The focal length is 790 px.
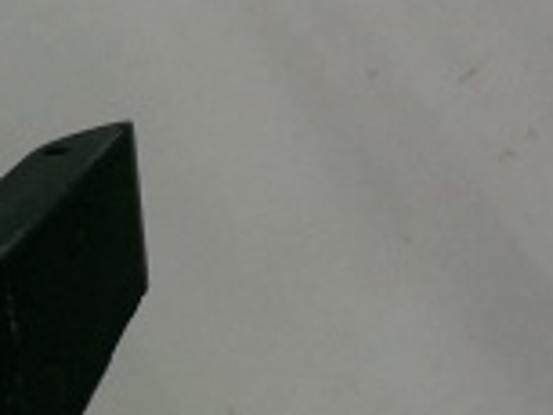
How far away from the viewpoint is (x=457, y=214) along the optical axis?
23.7cm

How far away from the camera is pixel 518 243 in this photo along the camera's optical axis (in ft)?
0.772

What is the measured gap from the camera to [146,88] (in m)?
0.247

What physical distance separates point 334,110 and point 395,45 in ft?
0.091

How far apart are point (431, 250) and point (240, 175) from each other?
0.063 meters

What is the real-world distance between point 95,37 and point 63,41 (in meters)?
0.010

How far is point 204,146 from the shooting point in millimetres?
246

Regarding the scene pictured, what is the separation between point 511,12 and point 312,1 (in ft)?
0.203

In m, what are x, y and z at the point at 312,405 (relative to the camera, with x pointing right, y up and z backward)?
(0.012, -0.059, -0.245)

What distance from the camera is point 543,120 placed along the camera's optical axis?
0.233 m

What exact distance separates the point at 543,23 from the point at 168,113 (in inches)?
4.71

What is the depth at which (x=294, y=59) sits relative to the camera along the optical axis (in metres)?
0.241

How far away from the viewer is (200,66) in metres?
0.245

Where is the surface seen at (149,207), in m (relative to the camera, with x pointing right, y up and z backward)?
(-0.038, 0.001, -0.249)

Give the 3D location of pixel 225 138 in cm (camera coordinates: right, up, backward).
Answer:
(-1.5, 2.2, -24.5)

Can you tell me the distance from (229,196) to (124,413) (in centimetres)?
7.3

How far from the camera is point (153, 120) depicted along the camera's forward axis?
0.247 meters

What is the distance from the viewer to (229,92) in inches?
9.61
